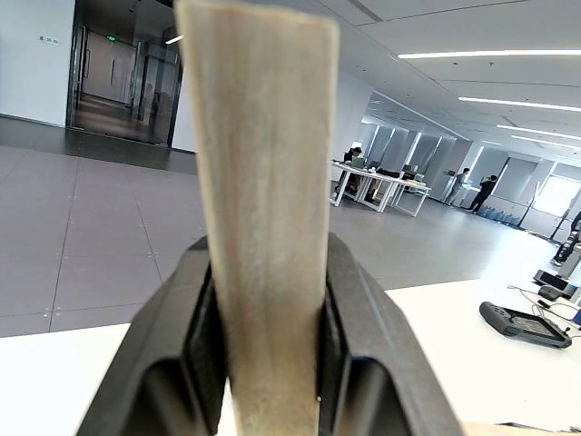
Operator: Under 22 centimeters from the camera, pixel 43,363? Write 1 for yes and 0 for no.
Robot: 0
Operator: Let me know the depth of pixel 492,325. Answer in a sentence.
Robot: The distance from the camera to pixel 492,325 comes out to 70.6 centimeters.
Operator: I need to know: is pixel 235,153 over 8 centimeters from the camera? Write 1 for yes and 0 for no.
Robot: 0
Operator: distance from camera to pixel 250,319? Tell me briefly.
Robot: Pixel 250,319 sits 6.3 centimeters from the camera.
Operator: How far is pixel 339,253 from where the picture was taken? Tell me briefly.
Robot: Pixel 339,253 is at a depth of 7.0 centimeters.
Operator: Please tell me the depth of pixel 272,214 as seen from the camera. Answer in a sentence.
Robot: From the viewpoint of this photo, pixel 272,214 is 5.7 centimeters away.
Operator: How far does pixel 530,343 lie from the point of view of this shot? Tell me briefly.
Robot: Pixel 530,343 appears at a camera distance of 68.1 centimeters.
